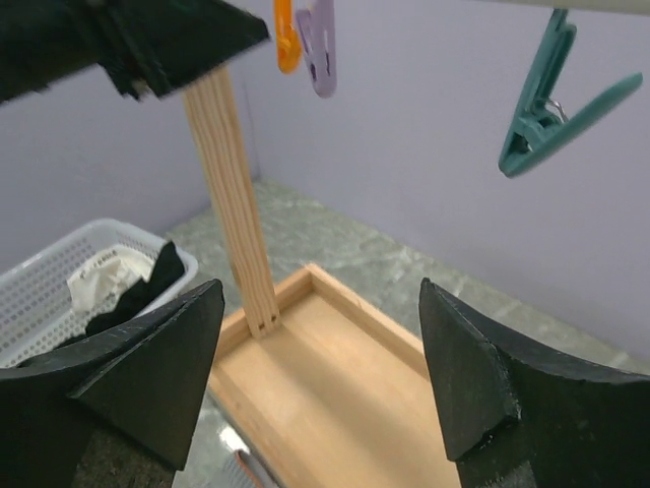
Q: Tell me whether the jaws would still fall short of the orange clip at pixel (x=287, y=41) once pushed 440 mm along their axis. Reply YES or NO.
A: NO.
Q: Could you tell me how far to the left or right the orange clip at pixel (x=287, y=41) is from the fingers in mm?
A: Left 29 mm.
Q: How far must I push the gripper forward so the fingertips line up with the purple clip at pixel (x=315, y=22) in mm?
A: 177 mm.
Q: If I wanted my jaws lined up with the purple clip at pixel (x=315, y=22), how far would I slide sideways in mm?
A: Left 7 mm.
